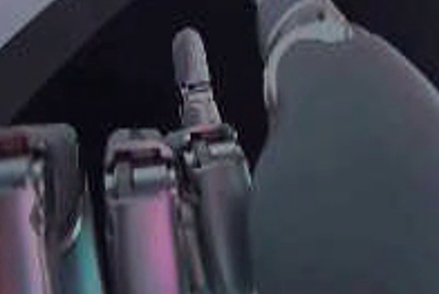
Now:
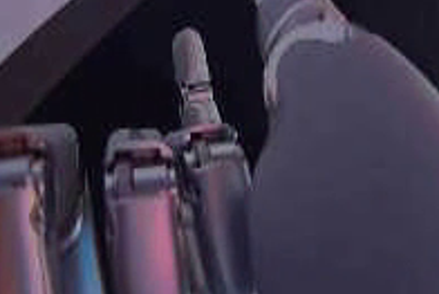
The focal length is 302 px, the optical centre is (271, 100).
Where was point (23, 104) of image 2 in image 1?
[15, 101]
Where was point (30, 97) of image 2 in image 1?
[22, 94]
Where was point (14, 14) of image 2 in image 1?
[5, 8]
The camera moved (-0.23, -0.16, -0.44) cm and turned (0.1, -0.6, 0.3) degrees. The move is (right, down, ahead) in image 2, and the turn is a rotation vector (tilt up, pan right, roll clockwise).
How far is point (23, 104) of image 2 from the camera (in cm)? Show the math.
In image 1: (15, 101)
Lens distortion: too large to triangulate
Depth ≈ 24.0 cm
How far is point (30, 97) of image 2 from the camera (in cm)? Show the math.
In image 1: (22, 94)
Lens distortion: too large to triangulate
Depth ≈ 24.6 cm
